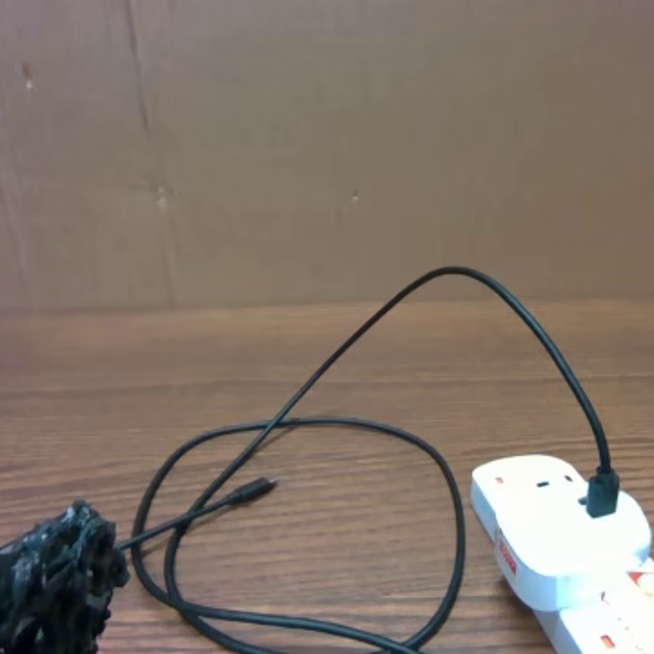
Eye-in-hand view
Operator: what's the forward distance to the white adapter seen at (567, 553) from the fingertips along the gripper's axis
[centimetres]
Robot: 12.5 cm
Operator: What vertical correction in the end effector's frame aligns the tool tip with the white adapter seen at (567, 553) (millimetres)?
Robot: 130 mm down
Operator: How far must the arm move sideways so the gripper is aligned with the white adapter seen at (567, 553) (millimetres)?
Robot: 69 mm right
